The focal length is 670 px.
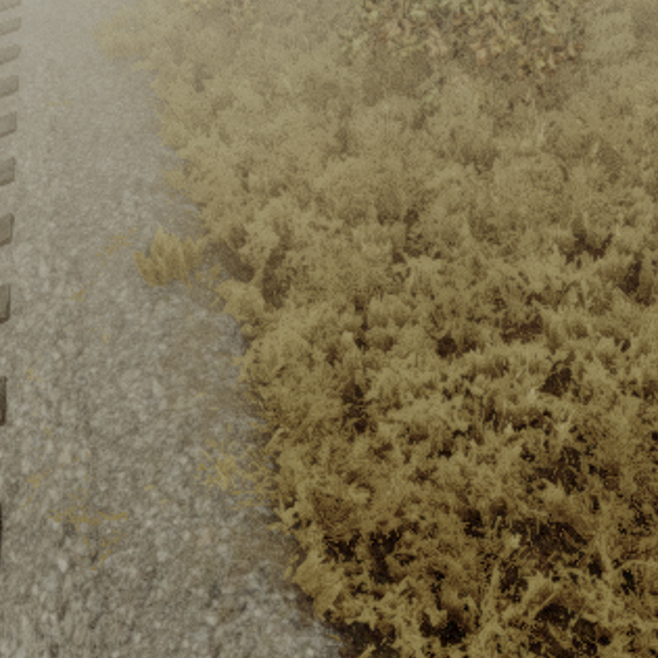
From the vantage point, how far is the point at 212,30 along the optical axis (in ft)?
28.2

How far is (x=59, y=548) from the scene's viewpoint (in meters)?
4.34

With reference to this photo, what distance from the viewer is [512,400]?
4.93 metres

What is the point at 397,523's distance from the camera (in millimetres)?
4311

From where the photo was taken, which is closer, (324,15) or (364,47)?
(364,47)

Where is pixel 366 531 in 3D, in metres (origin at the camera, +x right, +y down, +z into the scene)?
(0.20, 1.14, 4.26)

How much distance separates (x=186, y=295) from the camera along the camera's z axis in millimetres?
5624

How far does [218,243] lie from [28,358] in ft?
6.60

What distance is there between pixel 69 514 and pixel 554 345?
3.60m

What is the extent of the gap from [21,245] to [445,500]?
14.3ft

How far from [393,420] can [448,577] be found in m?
1.18

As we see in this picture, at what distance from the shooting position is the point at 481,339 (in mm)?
5298

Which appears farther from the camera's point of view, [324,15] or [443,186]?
[324,15]

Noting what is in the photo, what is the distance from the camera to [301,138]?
20.8ft

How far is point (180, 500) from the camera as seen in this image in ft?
14.8

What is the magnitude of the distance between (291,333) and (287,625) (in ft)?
6.34

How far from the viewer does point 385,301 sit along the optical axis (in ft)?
17.5

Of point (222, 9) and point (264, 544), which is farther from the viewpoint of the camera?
point (222, 9)

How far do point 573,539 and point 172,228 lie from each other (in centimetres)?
403

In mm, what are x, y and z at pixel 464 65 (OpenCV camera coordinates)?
(1470, -2871, 6985)

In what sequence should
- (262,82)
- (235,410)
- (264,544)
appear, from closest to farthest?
(264,544) → (235,410) → (262,82)

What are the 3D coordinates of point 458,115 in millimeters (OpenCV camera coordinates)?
(1252, -2094, 6348)

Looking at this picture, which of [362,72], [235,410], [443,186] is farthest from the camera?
[362,72]
